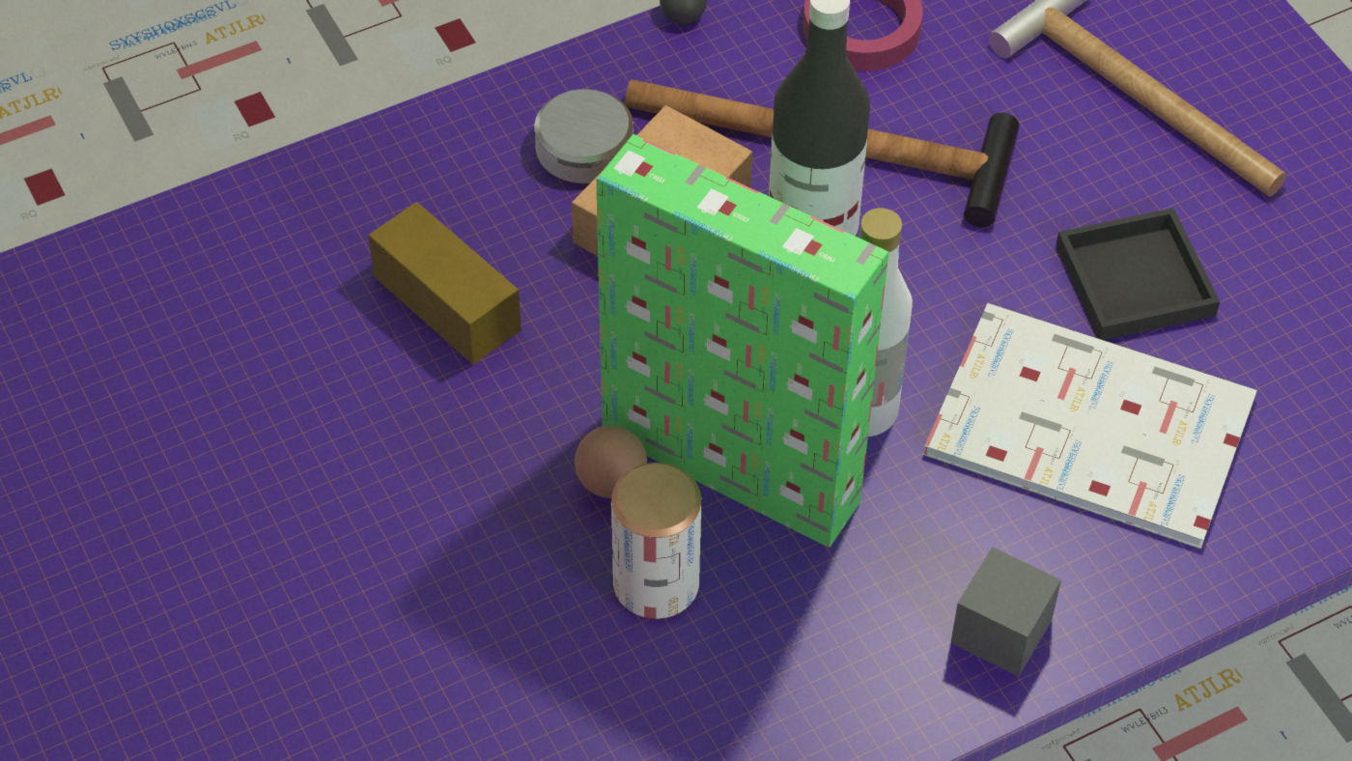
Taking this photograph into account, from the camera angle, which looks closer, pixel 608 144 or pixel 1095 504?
pixel 1095 504

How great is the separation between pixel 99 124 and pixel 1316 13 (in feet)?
5.011

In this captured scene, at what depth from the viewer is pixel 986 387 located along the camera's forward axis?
7.059ft

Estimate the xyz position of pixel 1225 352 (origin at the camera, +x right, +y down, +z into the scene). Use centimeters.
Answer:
(45.2, -2.3, 219.0)

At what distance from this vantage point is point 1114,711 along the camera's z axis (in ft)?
9.112

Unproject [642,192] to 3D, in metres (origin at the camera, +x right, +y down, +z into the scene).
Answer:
(-0.023, -0.132, 1.878)

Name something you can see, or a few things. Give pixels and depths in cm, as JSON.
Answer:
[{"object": "can", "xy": [656, 540], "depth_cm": 194.2}, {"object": "cube", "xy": [1005, 611], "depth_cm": 197.4}]

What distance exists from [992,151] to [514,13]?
121.3 centimetres

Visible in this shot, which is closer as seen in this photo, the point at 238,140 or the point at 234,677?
the point at 234,677

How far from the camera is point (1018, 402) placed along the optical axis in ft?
7.032

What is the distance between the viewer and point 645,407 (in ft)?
6.795

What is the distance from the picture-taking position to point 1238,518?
2.094m

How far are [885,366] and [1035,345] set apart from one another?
0.572 ft

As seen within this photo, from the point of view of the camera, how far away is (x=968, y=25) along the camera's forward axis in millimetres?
2408

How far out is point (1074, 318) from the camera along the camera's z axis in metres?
2.211

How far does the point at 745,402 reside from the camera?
78.32 inches

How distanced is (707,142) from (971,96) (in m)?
0.262
